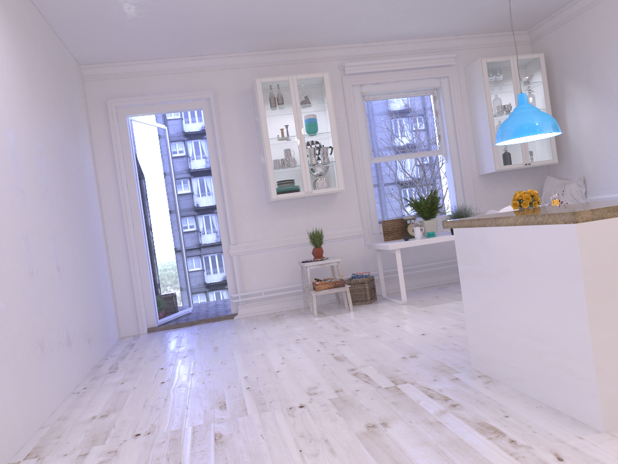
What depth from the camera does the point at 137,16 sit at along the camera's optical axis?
4674 mm

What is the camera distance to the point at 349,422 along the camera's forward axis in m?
2.48

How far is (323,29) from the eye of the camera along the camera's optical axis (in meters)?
5.61

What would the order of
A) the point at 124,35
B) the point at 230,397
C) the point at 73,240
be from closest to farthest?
the point at 230,397 < the point at 73,240 < the point at 124,35

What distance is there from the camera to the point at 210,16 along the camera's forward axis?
4887 millimetres

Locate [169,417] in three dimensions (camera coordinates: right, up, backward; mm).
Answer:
(-757, -1006, -2901)

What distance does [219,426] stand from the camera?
2.66m

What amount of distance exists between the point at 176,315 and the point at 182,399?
339cm

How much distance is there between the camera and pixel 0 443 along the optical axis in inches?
99.0

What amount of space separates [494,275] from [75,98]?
14.4ft

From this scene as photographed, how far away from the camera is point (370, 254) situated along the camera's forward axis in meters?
6.30

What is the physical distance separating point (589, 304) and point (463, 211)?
12.7ft

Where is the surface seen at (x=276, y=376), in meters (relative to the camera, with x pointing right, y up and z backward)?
(-0.21, -0.92, -3.41)

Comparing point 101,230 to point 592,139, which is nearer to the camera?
point 101,230

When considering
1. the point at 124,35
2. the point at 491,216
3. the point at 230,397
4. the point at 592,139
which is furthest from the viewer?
the point at 592,139

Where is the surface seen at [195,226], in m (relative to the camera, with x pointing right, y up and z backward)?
(-1.95, 0.09, -9.21)

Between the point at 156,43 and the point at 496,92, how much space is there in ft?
12.5

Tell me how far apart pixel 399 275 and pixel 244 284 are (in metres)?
1.78

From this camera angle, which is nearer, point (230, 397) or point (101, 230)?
point (230, 397)

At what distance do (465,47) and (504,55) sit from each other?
0.53 metres

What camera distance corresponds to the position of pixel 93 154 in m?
5.69

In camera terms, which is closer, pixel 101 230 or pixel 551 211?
pixel 551 211

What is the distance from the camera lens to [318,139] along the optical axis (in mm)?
5797
